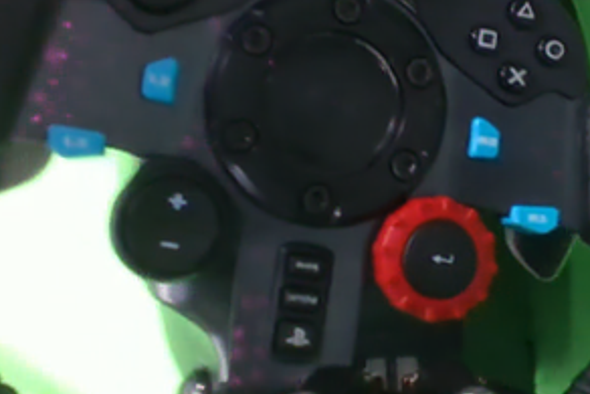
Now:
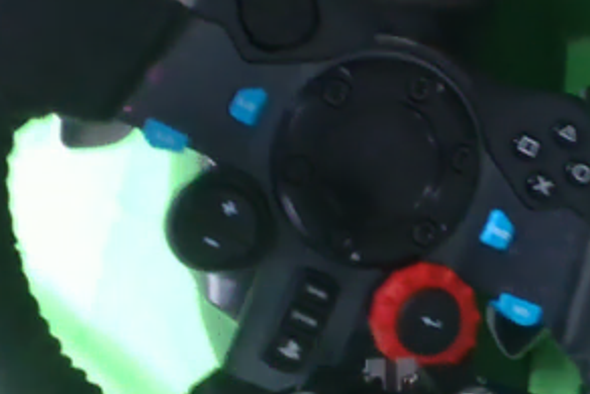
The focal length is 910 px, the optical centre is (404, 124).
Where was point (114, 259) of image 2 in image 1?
[75, 306]
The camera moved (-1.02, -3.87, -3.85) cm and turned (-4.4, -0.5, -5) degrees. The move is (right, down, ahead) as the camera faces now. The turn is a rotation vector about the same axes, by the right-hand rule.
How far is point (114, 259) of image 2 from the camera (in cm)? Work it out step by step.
Same point in image 1: (75, 306)
Lens distortion: small
Without the rotation = (75, 306) rotated by (4.4, 0.5, 5) degrees = (76, 205)
Disparity in y = 205 - 259 = -54 px
Pixels from centre = 205 - 124 = 81 px
Depth = (focal length * move down - pixels from centre * move ahead) / disparity = (910 * (-3.87) - 81 * (-3.85)) / (-54) = (-3521.7 - (-311.85)) / (-54) = -3209.85 / (-54) = 59.4 cm
